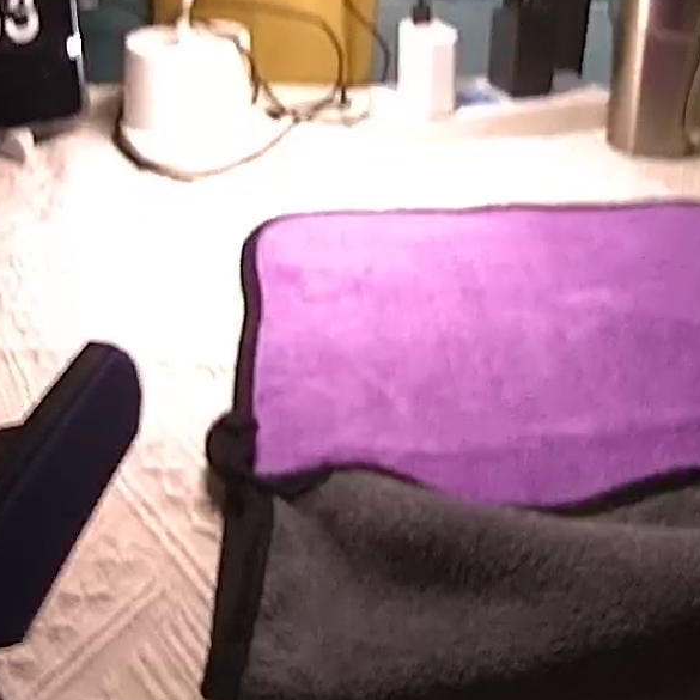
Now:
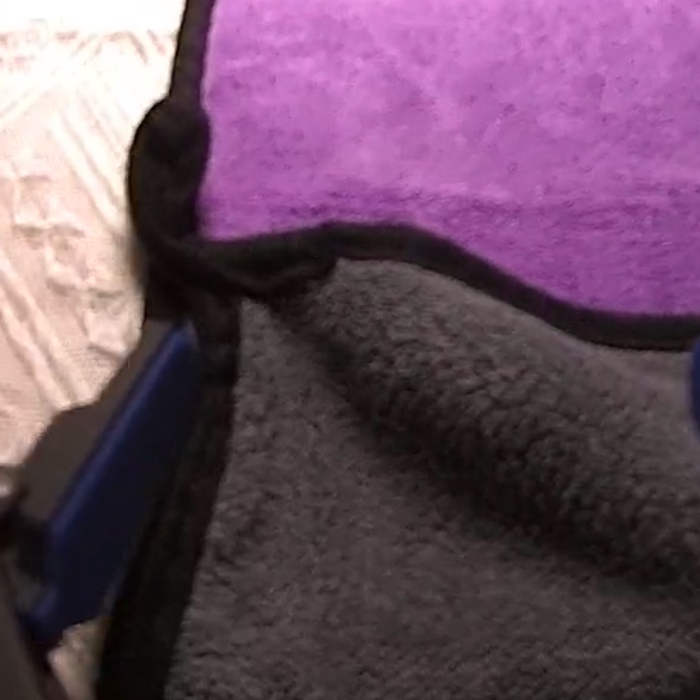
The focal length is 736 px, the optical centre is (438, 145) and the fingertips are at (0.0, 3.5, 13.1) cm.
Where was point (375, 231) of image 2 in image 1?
[356, 464]
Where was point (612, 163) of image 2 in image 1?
[504, 427]
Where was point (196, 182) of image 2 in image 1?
[251, 444]
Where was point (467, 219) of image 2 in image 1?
[413, 461]
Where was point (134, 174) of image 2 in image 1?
[212, 441]
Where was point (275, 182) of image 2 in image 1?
[299, 445]
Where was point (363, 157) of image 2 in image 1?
[351, 431]
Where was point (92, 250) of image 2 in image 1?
[192, 481]
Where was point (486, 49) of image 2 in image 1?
[427, 367]
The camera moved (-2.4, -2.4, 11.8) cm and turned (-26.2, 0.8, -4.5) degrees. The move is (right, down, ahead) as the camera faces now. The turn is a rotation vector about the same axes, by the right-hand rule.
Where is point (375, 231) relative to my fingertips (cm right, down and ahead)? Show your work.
Match in image 1: (356, 464)
Lens distortion: too large to triangulate
Depth by eye ≈ 13.6 cm
Right of the camera = (x - centre x) * depth / focal length = (375 - 438) * 13.6 / 736 = -1.2 cm
Down from the camera = (y - centre y) * depth / focal length = (231 - 145) * 13.6 / 736 = 1.6 cm
From the fingertips = (right, down, depth) - fingertips = (-1.2, 1.6, 13.6) - (0.0, 3.5, 13.1) = (-1.2, -1.9, 0.5) cm
Between the fingers? maybe
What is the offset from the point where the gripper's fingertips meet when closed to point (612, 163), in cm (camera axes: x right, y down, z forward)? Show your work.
Match in image 1: (504, 427)
Lens distortion: significant, but it mostly cancels in the depth
Corrected for the turn = (504, 427) rotated by (26.2, -0.8, 4.5) degrees = (482, 81)
Shift in x = 482 - 612 = -130 px
Pixels from centre = 482 - 438 = 44 px
Depth = (focal length * move right - pixels from centre * move ahead) / shift = (736 * (-2.4) - 44 * 11.8) / (-130) = (-1766.4 - 519.2) / (-130) = -2285.6 / (-130) = 17.6 cm
Right of the camera = (x - centre x) * depth / focal length = (612 - 438) * 17.6 / 736 = 4.2 cm
Down from the camera = (y - centre y) * depth / focal length = (163 - 145) * 17.6 / 736 = 0.4 cm
From the fingertips = (right, down, depth) - fingertips = (4.2, 0.4, 17.6) - (0.0, 3.5, 13.1) = (4.2, -3.1, 4.5) cm
Between the fingers? no
